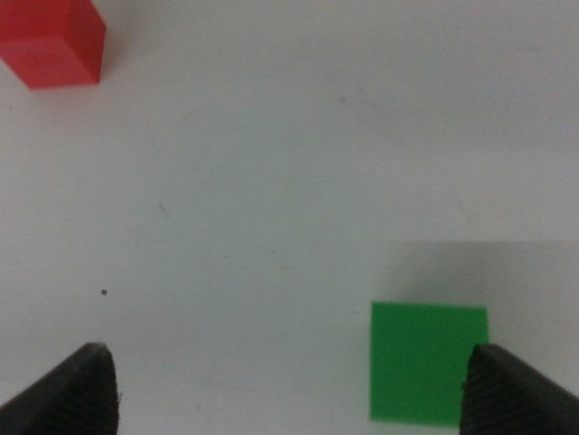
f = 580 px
Prompt: After a left-right flip of the picture, where would the green cube @ x=427, y=361 sit relative to the red cube @ x=45, y=41: left or right?
Response: left

Prompt: To slip past the green cube @ x=427, y=361 without contact, should the gripper travel along the left or right part of the frame?
Response: left

Prompt: Suppose the right side of the image were blacked out. Would the red cube @ x=45, y=41 be hidden?
Response: no

